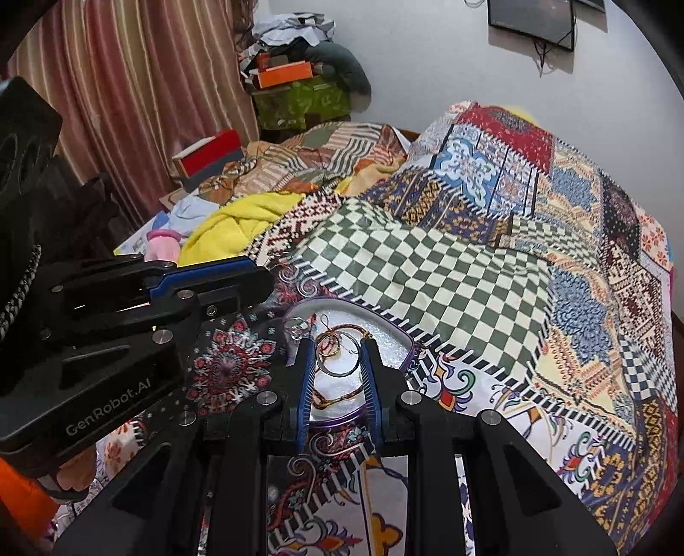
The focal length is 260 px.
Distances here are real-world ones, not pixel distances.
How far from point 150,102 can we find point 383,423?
5.669 feet

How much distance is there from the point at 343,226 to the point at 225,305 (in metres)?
0.196

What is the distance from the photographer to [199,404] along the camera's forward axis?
199 mm

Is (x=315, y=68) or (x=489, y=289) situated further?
(x=315, y=68)

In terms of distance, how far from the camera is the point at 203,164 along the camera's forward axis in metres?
0.887

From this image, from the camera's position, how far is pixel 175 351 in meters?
0.065

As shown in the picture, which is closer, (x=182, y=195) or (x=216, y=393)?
(x=216, y=393)

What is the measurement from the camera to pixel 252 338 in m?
0.230

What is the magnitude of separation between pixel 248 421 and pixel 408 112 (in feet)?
5.280

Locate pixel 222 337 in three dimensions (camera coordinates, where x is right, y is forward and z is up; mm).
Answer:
(-108, 239, -54)

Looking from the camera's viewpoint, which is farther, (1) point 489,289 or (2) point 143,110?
(2) point 143,110

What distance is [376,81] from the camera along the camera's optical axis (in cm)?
119.2

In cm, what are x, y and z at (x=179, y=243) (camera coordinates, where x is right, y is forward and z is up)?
(-35.4, 53.3, 8.9)

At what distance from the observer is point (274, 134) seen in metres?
1.449

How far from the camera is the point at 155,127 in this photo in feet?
3.489

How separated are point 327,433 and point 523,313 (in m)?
0.187

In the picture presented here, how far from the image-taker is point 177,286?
9.6cm
